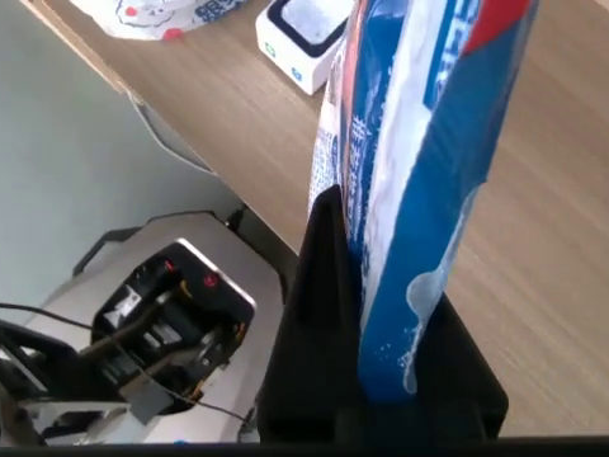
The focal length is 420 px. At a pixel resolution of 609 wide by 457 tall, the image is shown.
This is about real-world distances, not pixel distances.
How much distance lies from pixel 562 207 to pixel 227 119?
0.40 meters

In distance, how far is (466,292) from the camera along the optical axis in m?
0.44

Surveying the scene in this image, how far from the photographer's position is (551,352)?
17.00 inches

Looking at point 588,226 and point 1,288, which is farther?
point 1,288

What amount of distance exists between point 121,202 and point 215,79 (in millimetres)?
873

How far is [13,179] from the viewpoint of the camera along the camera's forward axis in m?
1.29

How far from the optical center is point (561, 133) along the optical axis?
0.47 m

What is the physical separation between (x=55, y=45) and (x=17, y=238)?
25.13 inches

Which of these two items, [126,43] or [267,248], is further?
[267,248]

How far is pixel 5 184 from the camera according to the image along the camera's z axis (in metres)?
1.28

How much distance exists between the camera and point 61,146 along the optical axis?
1.30m

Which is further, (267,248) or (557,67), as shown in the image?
(267,248)

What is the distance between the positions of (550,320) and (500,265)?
0.08 m

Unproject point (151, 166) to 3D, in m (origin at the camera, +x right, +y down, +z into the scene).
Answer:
(-0.455, -0.185, 1.253)

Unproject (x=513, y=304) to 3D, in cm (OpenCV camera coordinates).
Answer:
(22.5, 8.1, 44.0)

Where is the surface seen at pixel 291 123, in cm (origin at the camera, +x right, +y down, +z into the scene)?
(-1.5, -12.3, 48.8)

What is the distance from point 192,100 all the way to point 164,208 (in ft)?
2.60

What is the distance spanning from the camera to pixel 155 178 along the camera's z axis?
4.092 ft

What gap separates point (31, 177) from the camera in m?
1.28

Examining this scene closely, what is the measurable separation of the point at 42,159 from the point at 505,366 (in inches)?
54.39

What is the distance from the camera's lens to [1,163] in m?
1.30
